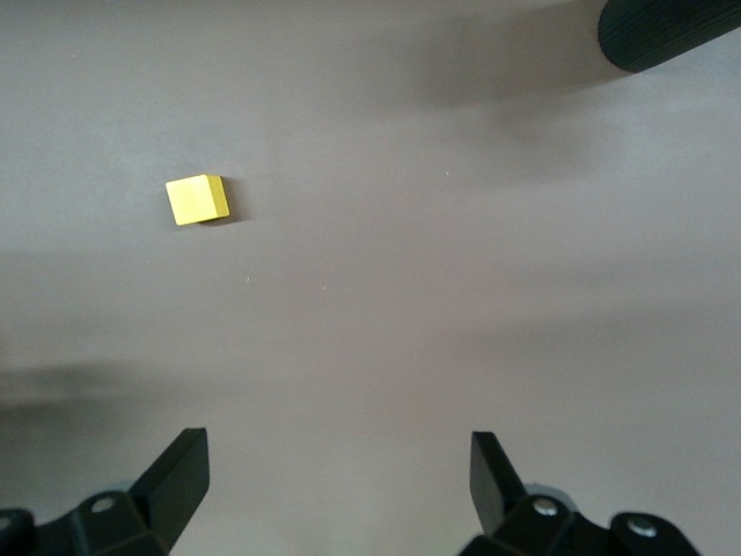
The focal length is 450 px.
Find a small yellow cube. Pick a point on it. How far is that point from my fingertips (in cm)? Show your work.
Where the fingertips would meet: at (343, 442), depth ~ 16.4 cm
Small yellow cube: at (197, 197), depth ~ 50.8 cm
Forward = object depth - fingertip depth = 50.8 - 16.4 = 34.4 cm
Right of the fingertips ~ -18.9 cm
Down from the fingertips ~ -15.3 cm
Straight-line distance = sqrt(forward**2 + right**2 + down**2) = sqrt(34.4**2 + (-18.9)**2 + (-15.3)**2) = 42.1 cm
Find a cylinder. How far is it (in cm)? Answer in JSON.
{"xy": [644, 34], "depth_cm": 42.4}
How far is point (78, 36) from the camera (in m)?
0.520
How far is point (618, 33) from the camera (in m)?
0.464
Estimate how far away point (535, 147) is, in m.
0.536
